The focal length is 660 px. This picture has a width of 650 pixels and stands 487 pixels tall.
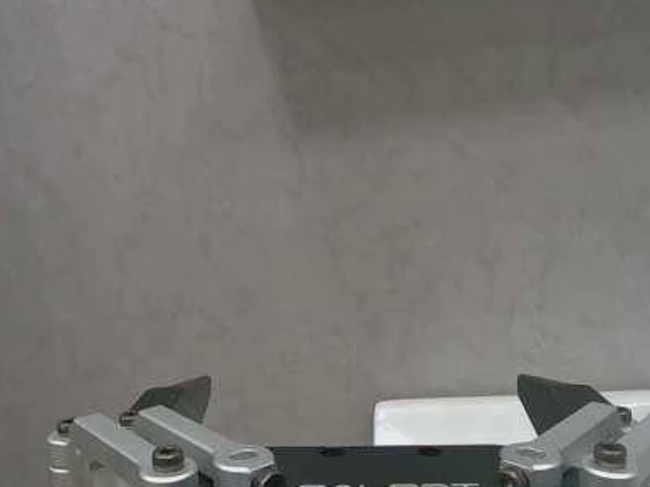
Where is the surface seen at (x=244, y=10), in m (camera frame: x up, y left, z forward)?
(0.182, 0.063, 0.512)

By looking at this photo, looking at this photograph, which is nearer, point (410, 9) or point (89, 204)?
point (410, 9)

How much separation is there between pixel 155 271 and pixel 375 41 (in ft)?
0.87

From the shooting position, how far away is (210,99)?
531mm

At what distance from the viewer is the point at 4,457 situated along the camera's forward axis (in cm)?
63.2

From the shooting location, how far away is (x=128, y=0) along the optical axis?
0.53 meters

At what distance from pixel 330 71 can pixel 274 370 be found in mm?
255

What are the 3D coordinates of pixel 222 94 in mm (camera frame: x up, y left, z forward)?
(120, 82, 529)

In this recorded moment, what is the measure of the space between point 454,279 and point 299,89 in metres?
0.20

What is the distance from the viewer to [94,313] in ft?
1.93

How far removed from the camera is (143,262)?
0.57 meters

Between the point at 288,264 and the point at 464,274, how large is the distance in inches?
5.67

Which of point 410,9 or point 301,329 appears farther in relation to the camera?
point 301,329

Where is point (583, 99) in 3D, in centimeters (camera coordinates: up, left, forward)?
(10.7, -19.3, 48.6)

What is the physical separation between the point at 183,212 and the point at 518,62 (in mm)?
292

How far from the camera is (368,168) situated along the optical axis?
523mm

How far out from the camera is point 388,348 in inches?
21.64

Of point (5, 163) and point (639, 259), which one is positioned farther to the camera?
point (5, 163)

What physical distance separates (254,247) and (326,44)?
17.4 centimetres

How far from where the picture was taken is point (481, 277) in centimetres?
52.5

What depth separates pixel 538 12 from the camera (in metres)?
0.48
